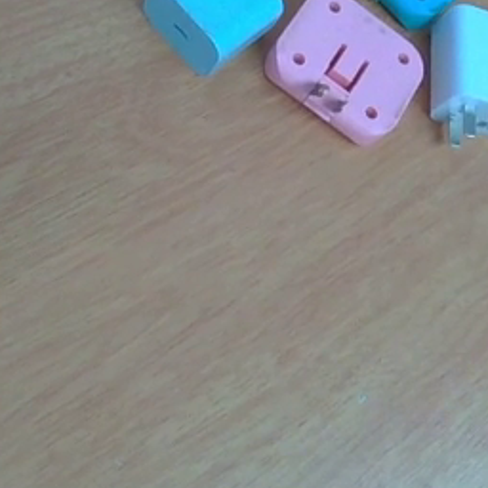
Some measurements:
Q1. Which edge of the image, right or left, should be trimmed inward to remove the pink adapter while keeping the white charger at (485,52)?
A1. left

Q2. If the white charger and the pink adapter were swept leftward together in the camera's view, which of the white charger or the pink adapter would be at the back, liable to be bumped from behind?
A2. the white charger

